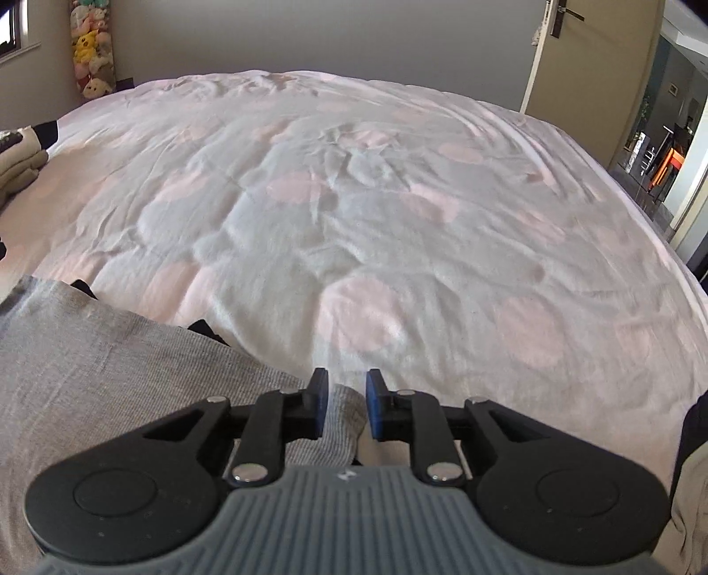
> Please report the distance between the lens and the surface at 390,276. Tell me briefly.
I'd estimate 27.8 cm.
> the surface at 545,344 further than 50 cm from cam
no
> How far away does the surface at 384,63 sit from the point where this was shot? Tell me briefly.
It's about 131.5 cm away.
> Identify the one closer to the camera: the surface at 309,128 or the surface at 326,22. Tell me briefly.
The surface at 309,128 is closer.
